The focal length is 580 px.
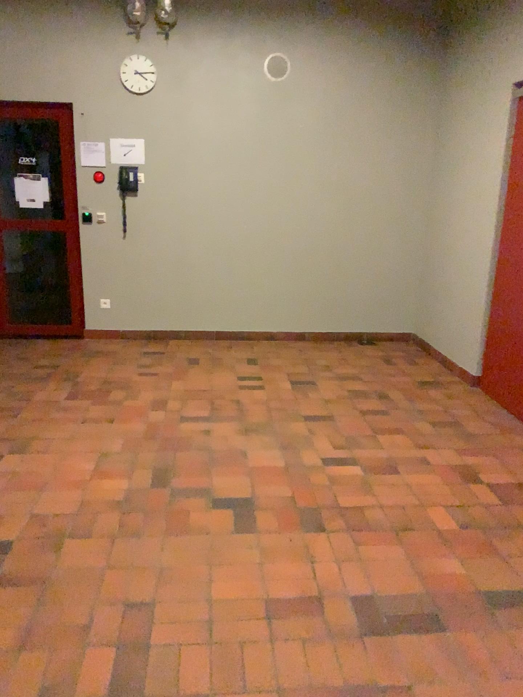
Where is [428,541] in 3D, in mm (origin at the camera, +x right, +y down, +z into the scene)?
(720, 866, 2494)

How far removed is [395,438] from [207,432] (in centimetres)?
114

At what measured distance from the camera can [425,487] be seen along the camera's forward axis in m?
2.95

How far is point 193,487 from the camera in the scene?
9.50 feet

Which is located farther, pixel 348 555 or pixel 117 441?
pixel 117 441

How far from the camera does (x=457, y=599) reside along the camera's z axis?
7.06ft

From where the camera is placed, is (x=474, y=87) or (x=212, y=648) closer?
(x=212, y=648)

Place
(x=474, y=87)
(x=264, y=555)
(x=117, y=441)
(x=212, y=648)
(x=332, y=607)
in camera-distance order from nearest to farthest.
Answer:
(x=212, y=648) → (x=332, y=607) → (x=264, y=555) → (x=117, y=441) → (x=474, y=87)

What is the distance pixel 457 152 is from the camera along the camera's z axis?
4.89 m

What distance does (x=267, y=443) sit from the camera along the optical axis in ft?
11.2

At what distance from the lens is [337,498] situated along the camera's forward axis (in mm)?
2830

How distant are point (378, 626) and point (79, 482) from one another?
1614 millimetres

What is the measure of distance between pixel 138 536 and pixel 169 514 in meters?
0.20

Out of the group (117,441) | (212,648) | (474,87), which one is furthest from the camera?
(474,87)

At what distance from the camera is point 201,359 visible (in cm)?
495

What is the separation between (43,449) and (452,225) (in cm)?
369

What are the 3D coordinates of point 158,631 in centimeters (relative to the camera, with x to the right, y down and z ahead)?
(-35, 98, 196)

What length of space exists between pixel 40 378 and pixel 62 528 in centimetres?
207

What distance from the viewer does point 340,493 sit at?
9.45ft

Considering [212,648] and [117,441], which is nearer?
[212,648]

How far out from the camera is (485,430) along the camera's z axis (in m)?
3.69

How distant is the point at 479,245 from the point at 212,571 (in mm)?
3236

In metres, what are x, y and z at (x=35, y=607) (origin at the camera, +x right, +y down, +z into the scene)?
(-0.79, 0.94, 2.05)
